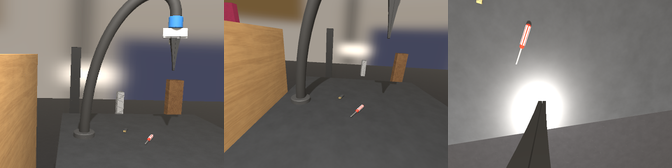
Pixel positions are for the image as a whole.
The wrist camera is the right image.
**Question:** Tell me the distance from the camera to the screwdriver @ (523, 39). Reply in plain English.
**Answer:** The range from the camera to the screwdriver @ (523, 39) is 14.5 inches.

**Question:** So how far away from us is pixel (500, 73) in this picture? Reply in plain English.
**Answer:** The scene depth at pixel (500, 73) is 16.1 inches.

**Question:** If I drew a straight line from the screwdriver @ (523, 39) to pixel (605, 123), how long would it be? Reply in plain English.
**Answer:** The distance of the screwdriver @ (523, 39) from pixel (605, 123) is about 44.0 inches.

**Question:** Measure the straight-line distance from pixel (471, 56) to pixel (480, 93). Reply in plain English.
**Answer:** The Euclidean distance from pixel (471, 56) to pixel (480, 93) measures 4.4 inches.

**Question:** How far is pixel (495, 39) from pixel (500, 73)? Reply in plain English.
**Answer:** The Euclidean distance from pixel (495, 39) to pixel (500, 73) measures 3.7 inches.

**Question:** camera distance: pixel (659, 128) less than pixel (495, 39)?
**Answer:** no

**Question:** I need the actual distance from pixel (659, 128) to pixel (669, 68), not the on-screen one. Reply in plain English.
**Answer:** The direct distance between pixel (659, 128) and pixel (669, 68) works out to 44.7 inches.

